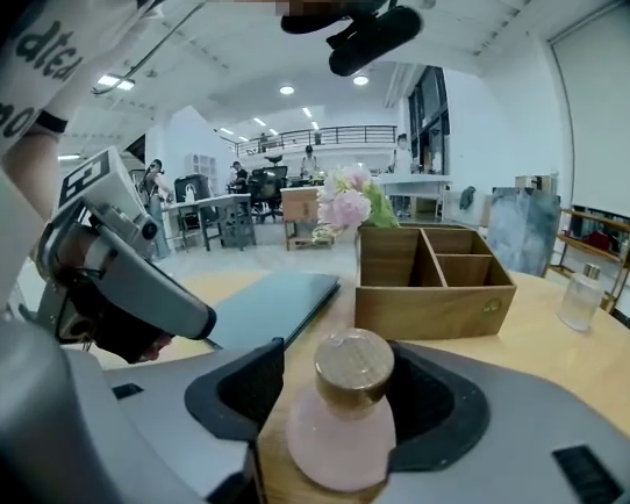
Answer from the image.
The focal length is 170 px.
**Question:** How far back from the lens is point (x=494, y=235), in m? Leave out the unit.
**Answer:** 1.224

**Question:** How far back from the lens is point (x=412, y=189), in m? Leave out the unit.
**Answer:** 2.726

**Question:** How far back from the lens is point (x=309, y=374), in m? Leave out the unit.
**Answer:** 0.155

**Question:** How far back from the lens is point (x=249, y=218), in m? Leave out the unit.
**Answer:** 2.663

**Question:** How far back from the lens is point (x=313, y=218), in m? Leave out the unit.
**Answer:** 2.085

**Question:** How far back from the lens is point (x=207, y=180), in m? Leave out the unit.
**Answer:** 3.225

